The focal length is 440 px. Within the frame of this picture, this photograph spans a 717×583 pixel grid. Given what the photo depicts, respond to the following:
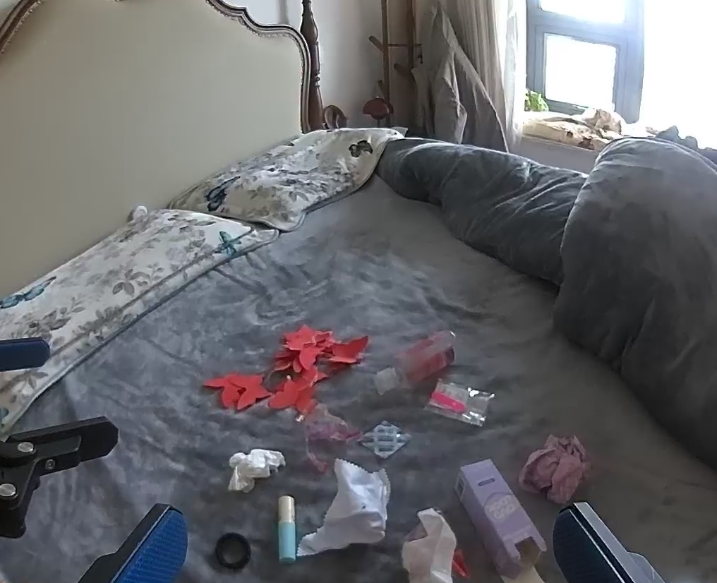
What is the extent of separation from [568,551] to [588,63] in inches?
133.51

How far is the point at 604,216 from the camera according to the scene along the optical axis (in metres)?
0.537

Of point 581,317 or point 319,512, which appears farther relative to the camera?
point 581,317

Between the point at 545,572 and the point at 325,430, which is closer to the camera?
the point at 545,572

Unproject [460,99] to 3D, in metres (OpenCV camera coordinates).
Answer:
(0.489, -0.978, 1.975)

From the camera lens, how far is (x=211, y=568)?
0.326m

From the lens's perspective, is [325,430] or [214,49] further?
[214,49]

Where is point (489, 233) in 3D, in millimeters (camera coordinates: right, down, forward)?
(259, -124, 842)

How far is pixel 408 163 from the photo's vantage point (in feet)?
3.559

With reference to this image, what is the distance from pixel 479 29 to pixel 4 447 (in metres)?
2.346

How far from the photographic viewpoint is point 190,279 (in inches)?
32.01

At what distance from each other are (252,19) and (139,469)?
1.458m

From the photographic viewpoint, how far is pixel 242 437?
47.3 cm

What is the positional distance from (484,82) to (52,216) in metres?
1.966

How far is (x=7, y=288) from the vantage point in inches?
31.44

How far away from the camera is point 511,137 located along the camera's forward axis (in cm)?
214.2

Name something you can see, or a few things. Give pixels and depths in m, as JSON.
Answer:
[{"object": "white cloth", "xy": [354, 512], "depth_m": 0.330}, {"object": "headboard", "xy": [80, 131], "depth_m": 0.905}, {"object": "crumpled wrapper", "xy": [432, 557], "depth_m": 0.301}]

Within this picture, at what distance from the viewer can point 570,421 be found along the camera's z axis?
468 mm
